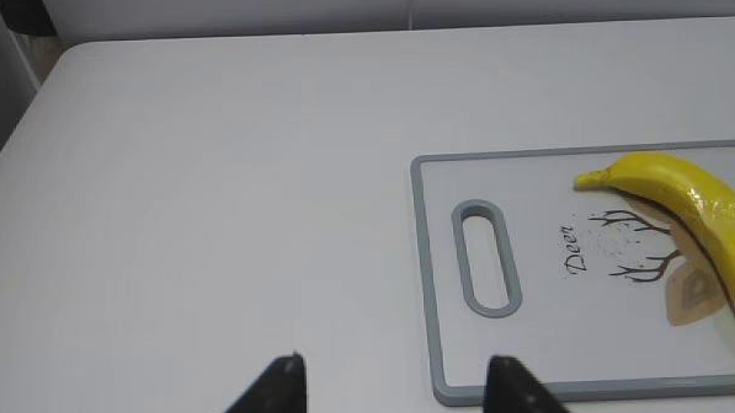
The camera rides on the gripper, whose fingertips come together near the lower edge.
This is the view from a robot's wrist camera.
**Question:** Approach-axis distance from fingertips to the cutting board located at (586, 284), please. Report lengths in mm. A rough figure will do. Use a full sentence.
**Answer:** For the fingertips to be even with the cutting board located at (586, 284), the arm must advance 285 mm.

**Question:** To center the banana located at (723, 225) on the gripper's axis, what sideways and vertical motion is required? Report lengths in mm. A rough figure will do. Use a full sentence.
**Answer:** The sideways and vertical offset from the gripper's axis to the banana located at (723, 225) is 228 mm to the right and 63 mm down.

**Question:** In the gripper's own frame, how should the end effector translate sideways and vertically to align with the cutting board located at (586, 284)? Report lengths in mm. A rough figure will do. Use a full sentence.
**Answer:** The in-plane displacement from the gripper axis to the cutting board located at (586, 284) amounts to 138 mm to the right and 104 mm down.

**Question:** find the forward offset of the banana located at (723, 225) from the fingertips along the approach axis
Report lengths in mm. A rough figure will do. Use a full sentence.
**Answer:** The gripper's remaining advance to be level with the banana located at (723, 225) is 295 mm.

